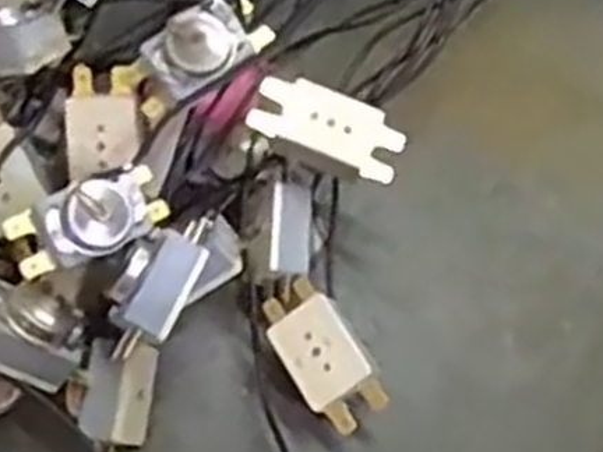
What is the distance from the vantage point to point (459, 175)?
47.3 centimetres

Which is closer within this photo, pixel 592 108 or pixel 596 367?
pixel 596 367

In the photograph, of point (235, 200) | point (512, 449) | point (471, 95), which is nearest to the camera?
point (512, 449)

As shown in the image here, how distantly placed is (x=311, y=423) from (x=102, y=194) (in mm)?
121

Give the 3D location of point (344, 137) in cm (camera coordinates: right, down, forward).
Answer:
(1.7, -3.5, 41.4)

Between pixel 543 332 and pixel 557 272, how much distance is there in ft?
0.094

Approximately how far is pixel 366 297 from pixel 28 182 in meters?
0.144

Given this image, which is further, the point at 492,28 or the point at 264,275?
the point at 492,28

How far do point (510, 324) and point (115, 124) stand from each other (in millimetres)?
176

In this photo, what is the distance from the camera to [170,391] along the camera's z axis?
0.430m

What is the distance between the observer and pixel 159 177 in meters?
0.420

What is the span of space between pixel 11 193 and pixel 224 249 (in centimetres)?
8.5

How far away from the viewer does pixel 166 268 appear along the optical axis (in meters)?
0.385

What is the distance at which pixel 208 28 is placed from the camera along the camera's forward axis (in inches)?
15.78

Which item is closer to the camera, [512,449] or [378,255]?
[512,449]

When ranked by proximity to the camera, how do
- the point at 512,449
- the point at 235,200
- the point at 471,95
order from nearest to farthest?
the point at 512,449
the point at 235,200
the point at 471,95

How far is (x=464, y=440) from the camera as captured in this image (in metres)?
0.407

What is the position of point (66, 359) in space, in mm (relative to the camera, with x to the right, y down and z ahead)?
(-83, 47, 380)

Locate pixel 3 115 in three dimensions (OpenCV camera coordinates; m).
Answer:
(-0.121, -0.045, 0.433)

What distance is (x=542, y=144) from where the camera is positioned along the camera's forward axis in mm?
485

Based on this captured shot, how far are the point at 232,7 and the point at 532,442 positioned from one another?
205 mm

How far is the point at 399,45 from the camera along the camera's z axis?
1.523 feet

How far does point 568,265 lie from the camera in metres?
0.436
